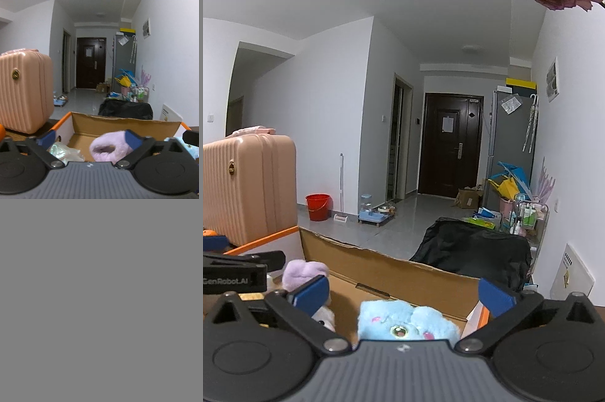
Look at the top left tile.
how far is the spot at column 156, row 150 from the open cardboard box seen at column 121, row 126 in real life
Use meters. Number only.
0.21
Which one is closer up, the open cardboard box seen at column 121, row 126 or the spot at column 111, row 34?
open cardboard box seen at column 121, row 126
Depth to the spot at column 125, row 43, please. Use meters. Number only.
2.53
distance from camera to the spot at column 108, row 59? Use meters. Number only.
4.35
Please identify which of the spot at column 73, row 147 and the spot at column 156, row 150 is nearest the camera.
spot at column 156, row 150
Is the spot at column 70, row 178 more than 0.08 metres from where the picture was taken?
no
